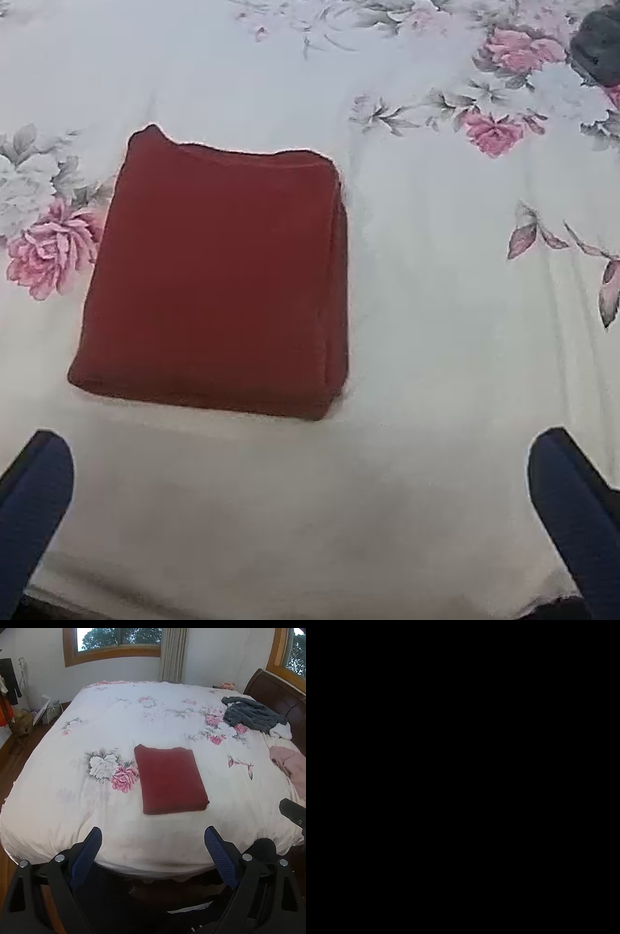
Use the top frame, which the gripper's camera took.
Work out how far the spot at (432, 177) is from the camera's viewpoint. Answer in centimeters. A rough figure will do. 68 cm
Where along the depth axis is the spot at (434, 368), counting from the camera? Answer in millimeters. 536 mm
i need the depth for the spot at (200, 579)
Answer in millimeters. 430 mm
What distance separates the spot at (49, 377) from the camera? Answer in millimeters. 495 mm
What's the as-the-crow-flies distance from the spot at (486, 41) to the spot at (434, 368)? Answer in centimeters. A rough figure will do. 63 cm
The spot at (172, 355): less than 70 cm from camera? Yes
